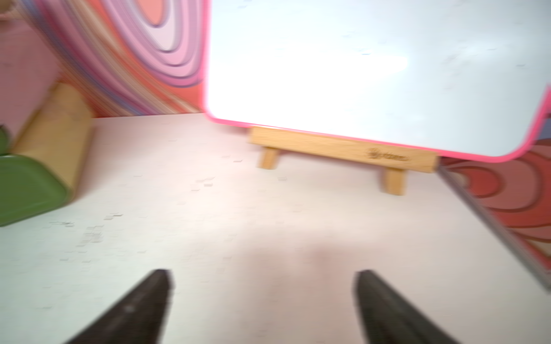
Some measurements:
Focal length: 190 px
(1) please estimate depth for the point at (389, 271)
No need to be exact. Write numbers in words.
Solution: Seventeen centimetres.
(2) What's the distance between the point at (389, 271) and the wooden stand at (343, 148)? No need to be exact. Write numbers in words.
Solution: Twelve centimetres.
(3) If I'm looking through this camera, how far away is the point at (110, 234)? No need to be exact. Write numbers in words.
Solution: Twenty-one centimetres.
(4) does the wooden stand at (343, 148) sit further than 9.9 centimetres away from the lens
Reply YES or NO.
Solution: YES.
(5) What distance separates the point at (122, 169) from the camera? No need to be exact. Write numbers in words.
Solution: Twenty-eight centimetres.
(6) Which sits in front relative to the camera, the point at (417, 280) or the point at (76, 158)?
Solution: The point at (417, 280).
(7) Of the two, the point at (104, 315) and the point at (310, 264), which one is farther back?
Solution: The point at (310, 264).
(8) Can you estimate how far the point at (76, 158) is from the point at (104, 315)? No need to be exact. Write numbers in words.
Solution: Twenty-eight centimetres.
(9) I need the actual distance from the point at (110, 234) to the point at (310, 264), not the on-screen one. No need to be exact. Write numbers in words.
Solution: Twenty-one centimetres.
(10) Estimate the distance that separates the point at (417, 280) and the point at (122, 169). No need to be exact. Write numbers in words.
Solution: Thirty-seven centimetres.
